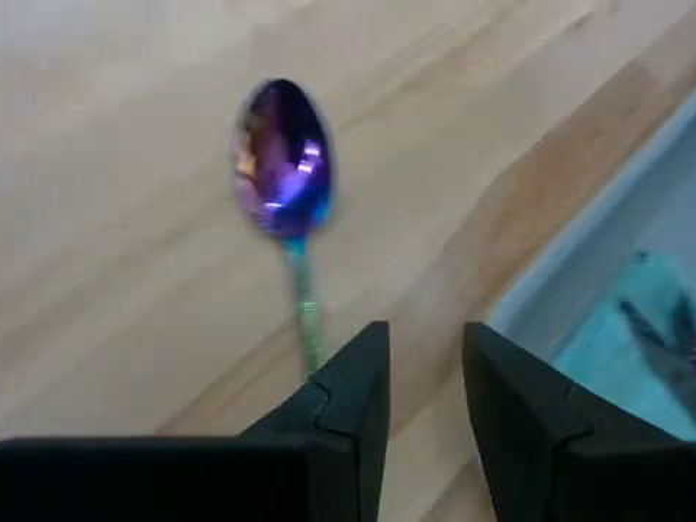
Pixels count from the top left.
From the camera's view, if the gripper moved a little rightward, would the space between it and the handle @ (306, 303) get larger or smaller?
Larger
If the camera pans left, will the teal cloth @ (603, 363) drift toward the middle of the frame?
No
